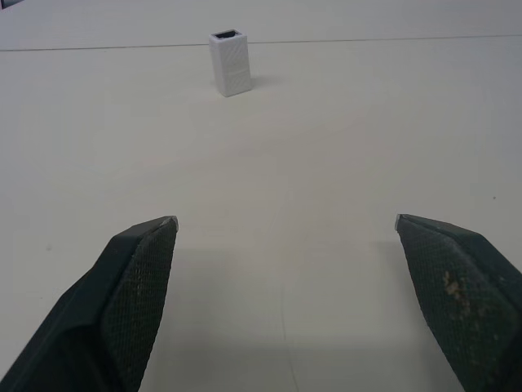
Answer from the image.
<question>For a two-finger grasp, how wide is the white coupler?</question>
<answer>about 23 millimeters</answer>
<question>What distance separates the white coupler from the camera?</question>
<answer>about 194 millimeters</answer>
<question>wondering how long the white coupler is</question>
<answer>about 37 millimeters</answer>
